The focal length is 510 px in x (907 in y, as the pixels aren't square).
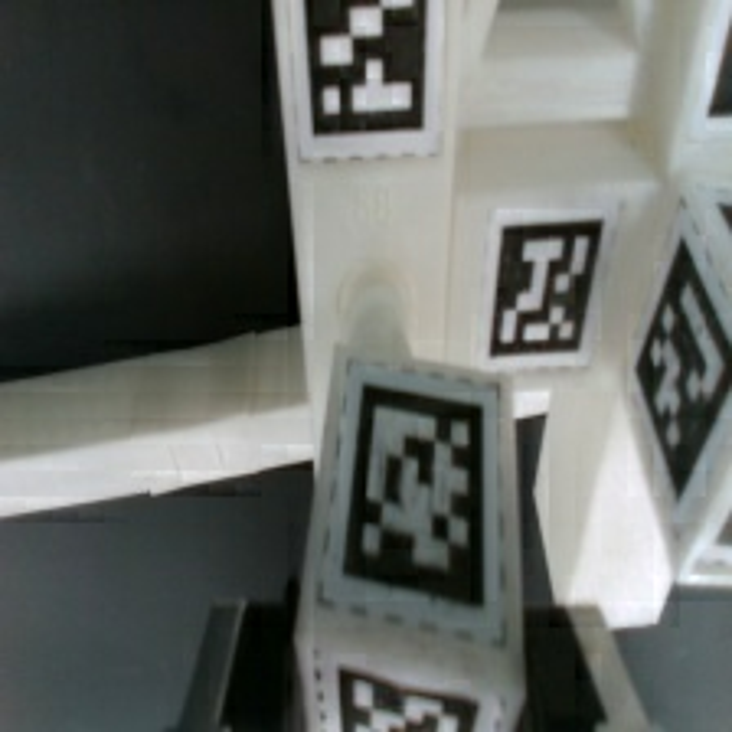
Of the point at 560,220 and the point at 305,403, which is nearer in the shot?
the point at 560,220

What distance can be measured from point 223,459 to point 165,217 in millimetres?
64

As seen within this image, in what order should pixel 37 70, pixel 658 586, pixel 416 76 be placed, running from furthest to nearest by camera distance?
pixel 37 70 → pixel 658 586 → pixel 416 76

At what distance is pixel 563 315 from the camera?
11.1 centimetres

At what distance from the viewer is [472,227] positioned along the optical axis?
101 millimetres

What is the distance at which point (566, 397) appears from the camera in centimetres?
14.9

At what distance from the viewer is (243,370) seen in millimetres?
234

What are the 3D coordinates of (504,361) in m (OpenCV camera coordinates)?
(0.030, 0.000, 0.116)

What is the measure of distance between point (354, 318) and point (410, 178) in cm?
1.8

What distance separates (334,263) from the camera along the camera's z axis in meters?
0.10

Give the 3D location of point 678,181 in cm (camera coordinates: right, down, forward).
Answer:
(5.7, -1.9, 9.7)

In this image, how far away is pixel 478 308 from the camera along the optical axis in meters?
0.11

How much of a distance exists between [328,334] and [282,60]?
1.37 inches

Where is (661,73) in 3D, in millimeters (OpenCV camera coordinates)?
(54, -30, 96)

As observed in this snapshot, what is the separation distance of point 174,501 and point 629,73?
260mm

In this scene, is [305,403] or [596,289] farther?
[305,403]

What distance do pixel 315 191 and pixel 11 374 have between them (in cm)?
22.2

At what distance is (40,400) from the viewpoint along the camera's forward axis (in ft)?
0.79

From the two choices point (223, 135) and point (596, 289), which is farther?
point (223, 135)

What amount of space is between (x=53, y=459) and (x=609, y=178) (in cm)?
23.3

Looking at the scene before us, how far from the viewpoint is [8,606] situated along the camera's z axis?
1.066ft

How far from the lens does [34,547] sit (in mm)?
301

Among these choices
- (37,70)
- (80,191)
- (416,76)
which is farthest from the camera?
(80,191)
